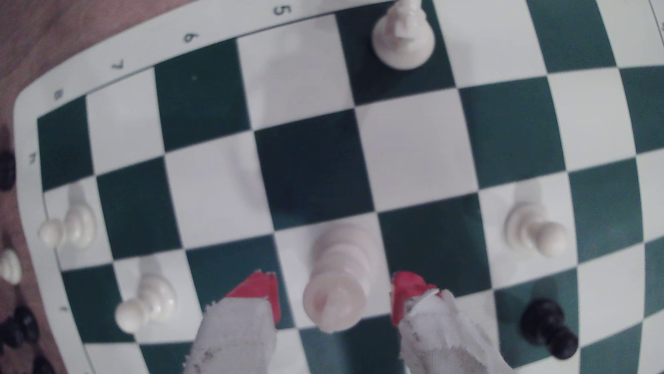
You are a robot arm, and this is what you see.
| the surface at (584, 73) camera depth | 149 millimeters. |
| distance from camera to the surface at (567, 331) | 131 millimeters. |
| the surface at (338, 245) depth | 148 millimeters. |
